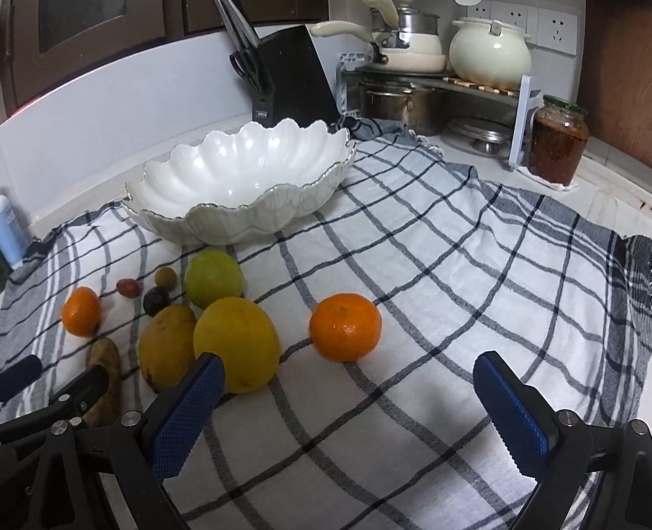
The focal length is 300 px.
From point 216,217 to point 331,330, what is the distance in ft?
0.43

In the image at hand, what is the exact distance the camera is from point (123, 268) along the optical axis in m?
0.29

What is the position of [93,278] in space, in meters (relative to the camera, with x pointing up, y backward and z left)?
(-0.016, -0.282, 0.281)

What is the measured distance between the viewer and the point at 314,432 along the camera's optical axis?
6.20 inches

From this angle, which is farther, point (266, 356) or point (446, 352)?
point (446, 352)

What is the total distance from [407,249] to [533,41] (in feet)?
1.79

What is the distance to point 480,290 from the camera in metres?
0.23

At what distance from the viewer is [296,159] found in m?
0.42

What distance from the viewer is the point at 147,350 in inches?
6.61

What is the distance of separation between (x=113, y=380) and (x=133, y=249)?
0.20m

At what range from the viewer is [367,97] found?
0.54 metres

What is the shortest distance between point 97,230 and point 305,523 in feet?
1.52

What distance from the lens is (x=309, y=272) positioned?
26.4 cm

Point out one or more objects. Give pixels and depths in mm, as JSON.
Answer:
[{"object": "tangerine", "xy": [345, 326], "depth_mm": 178}]

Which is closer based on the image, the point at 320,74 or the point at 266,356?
the point at 266,356

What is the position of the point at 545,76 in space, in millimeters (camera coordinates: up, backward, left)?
(384, -392, -431)

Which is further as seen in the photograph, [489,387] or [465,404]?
[465,404]

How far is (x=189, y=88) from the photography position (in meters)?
0.45
